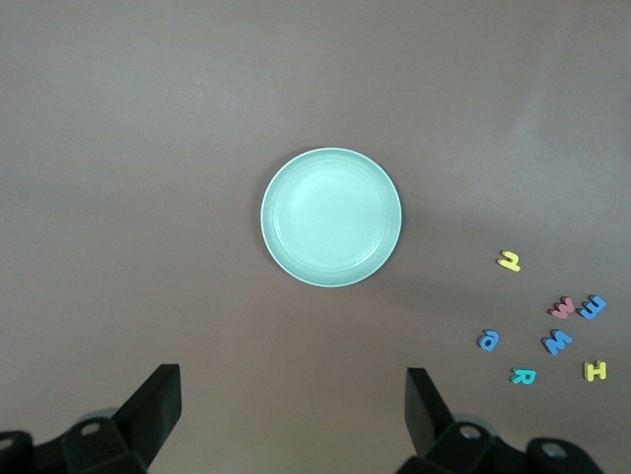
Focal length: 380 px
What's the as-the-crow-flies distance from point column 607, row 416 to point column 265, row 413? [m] 0.584
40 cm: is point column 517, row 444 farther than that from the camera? Yep.
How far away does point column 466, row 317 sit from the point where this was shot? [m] 0.605
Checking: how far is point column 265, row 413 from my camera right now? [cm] 63.8
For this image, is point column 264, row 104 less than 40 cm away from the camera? Nope.
